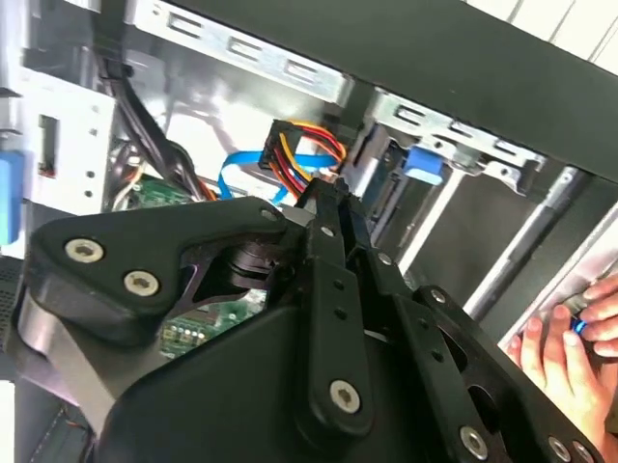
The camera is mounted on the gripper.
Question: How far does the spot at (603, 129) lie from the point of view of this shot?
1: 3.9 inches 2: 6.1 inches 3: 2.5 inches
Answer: 2

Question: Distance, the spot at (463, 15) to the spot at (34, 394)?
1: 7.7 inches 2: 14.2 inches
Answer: 2

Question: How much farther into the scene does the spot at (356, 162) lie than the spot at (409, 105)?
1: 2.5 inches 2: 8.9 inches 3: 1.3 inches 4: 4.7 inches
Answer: 1

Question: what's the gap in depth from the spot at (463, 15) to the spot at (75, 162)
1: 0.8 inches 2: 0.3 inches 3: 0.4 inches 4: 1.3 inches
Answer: 4

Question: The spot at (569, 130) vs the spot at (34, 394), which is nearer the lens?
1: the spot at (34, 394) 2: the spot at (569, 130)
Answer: 2

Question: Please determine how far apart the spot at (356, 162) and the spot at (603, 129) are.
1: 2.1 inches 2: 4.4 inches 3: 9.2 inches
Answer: 2

